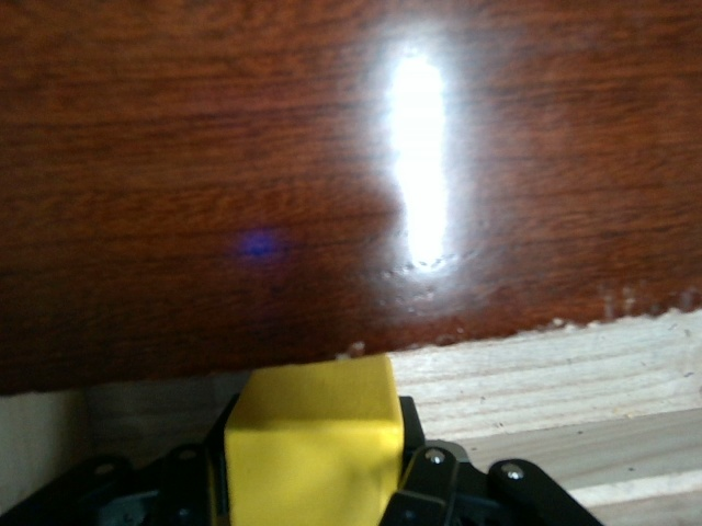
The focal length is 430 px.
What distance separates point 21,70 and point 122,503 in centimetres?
9.7

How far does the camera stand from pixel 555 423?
0.648 feet

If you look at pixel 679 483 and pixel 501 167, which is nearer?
pixel 501 167

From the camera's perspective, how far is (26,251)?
0.076 meters

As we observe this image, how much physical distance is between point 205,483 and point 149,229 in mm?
65

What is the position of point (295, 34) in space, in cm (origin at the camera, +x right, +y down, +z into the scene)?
(-1.1, -4.2, 7.8)

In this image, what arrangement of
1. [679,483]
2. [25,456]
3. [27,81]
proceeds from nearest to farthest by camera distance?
[27,81], [25,456], [679,483]

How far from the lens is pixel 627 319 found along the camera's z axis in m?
0.094

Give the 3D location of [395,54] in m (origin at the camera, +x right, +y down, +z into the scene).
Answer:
(0.008, -0.040, 0.081)

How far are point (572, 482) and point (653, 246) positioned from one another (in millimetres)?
115

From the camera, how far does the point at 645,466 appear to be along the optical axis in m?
0.171

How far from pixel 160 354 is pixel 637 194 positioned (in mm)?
104

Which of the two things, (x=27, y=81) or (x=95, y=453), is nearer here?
(x=27, y=81)

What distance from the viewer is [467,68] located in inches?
3.28

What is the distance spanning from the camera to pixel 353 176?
0.271 ft

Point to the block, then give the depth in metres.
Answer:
(309,445), 0.118 metres

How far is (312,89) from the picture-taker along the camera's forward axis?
7.9 centimetres

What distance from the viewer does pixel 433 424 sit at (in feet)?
0.619
